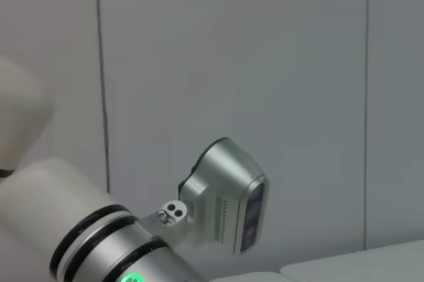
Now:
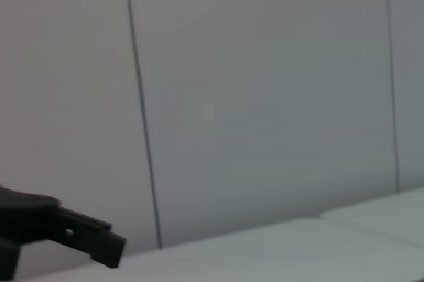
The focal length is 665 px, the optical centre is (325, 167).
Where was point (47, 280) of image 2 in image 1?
out of view
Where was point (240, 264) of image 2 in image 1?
out of view
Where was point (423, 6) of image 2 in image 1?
[402, 65]
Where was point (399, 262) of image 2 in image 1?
out of view
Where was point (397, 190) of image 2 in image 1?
[363, 246]
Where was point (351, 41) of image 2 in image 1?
[327, 96]
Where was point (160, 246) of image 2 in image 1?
out of view
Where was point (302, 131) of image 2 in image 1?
[269, 183]
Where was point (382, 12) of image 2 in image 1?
[361, 69]
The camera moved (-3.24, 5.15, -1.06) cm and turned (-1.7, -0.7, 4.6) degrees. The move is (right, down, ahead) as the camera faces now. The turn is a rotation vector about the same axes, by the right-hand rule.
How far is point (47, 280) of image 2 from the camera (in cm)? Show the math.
In image 1: out of view, so can't triangulate
Depth by eye ≈ 73.9 cm
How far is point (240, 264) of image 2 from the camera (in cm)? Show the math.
In image 1: out of view, so can't triangulate
Depth by eye ≈ 73.9 cm
